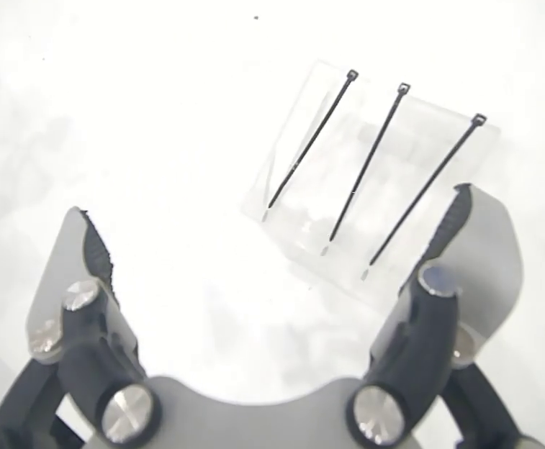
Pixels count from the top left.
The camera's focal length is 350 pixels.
Give me the depth of the spot at (400, 105). I need it in metres. Reply in plain English.
Roughly 0.19 m.
What depth does the camera see the spot at (378, 155) at (metres)? Reply in plain English.
0.20 m, roughly.
Any idea how far the spot at (525, 26) is from the spot at (423, 25) (metres)? Reply in plain English.
Best guess: 0.05 m.
